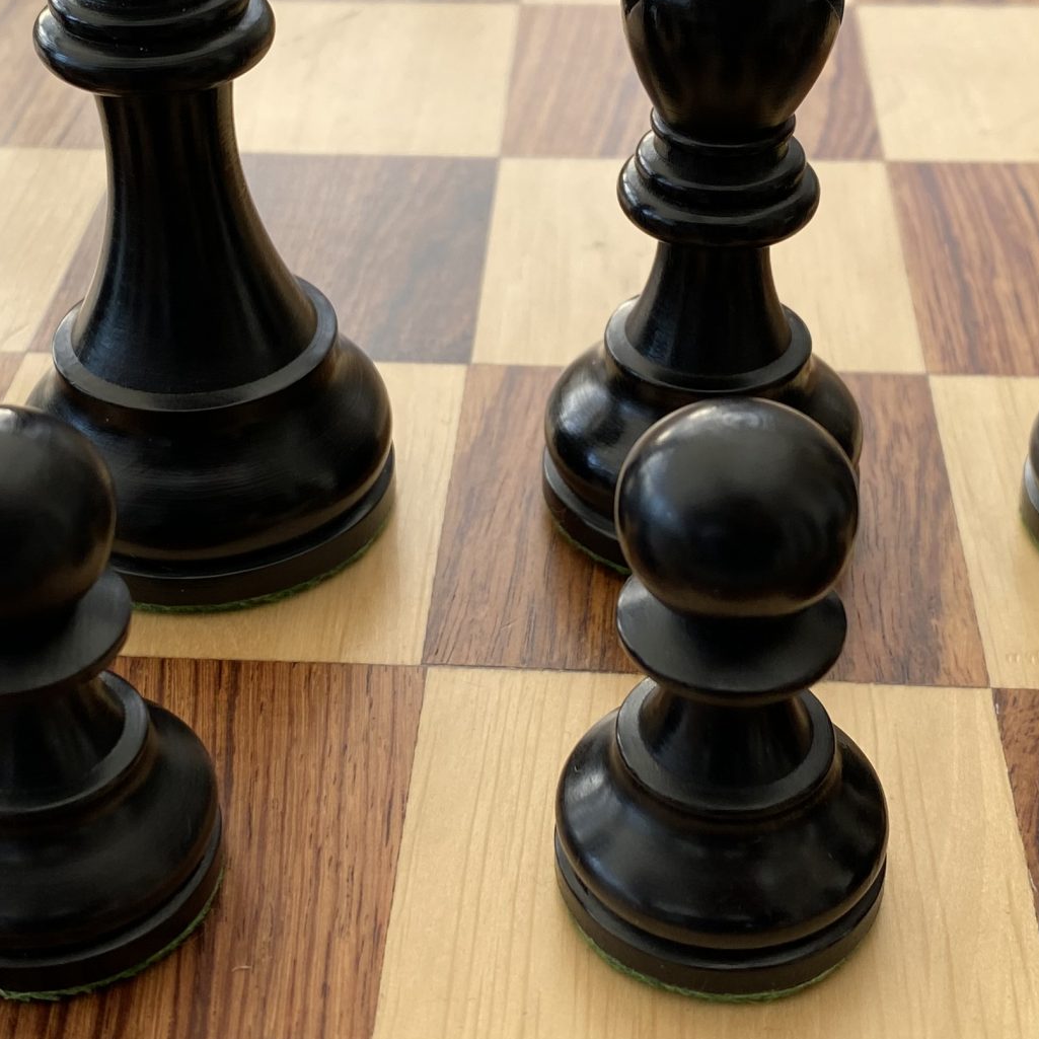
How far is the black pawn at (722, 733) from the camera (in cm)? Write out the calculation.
Opposite edges: (722, 400), (719, 998)
Actual size ≈ 4.9 cm
Size in the image = √((722 − 719)² + (998 − 400)²) = 598 px
Focal length ≈ 1940 px
Distance = focal length × actual size ÷ size in the image = 1940 × 4.9 ÷ 598 = 15.9 cm
